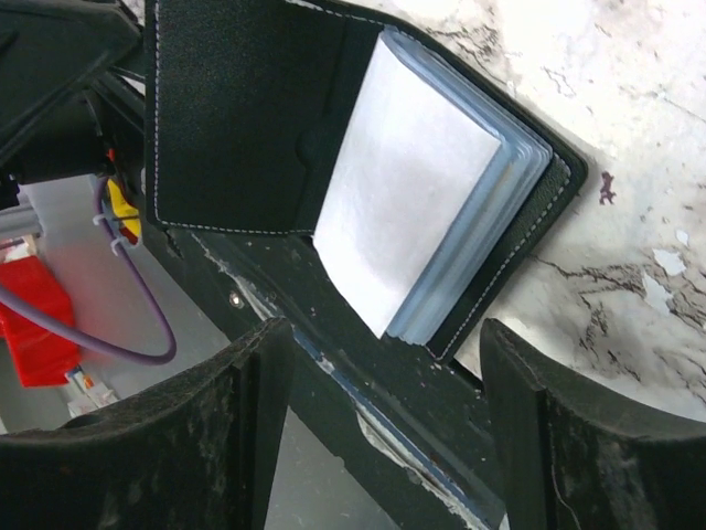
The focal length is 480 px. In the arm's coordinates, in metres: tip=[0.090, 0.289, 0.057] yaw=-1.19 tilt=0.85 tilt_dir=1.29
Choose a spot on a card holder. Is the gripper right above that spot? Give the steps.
Card holder: at (260, 61)
Spot straight below the gripper: (447, 294)
Error right in the image ≈ -0.056 m
Error up in the image ≈ 0.078 m
Image right, in the arm's axes = (cos(yaw), sin(yaw)) = (cos(-1.19), sin(-1.19)) = (0.372, -0.928)
Image up, in the arm's axes = (-sin(yaw), cos(yaw)) = (0.928, 0.372)
Move = error right * image right + error up * image up = -0.056 * (0.372, -0.928) + 0.078 * (0.928, 0.372) = (0.052, 0.081) m
Goal = tip + move = (0.090, 0.289) + (0.052, 0.081) = (0.142, 0.370) m
Length of the move = sqrt(0.052^2 + 0.081^2) = 0.096 m
Lined up (within 0.02 m)? 0.096 >= 0.02, so no
